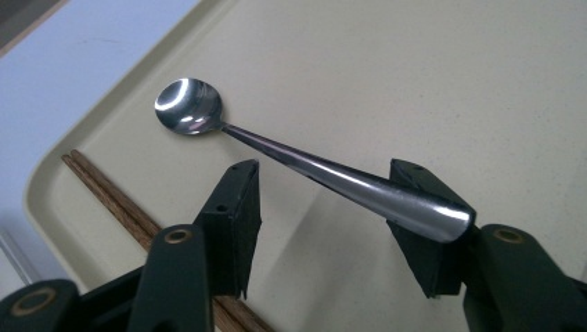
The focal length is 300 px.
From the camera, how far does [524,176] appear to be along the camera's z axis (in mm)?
116

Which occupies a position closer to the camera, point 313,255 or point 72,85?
point 313,255

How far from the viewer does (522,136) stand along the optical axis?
4.86 inches

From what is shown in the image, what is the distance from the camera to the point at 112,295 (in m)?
0.062

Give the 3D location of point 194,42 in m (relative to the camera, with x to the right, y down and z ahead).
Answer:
(-0.074, -0.092, 0.222)

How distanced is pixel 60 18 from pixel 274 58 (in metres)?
0.278

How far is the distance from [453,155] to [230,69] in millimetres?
140

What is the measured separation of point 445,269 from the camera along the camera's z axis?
71 millimetres

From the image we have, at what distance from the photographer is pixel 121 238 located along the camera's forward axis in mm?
153

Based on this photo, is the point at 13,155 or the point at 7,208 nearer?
the point at 7,208

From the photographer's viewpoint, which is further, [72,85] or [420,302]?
[72,85]

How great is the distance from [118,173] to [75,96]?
0.108m

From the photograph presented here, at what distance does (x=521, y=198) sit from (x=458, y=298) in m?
0.045

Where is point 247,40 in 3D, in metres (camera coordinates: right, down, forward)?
(-0.032, -0.086, 0.205)

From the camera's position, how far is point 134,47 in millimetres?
245

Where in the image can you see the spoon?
(312, 166)

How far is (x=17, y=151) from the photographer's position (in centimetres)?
22.0

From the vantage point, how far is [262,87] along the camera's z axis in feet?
0.586
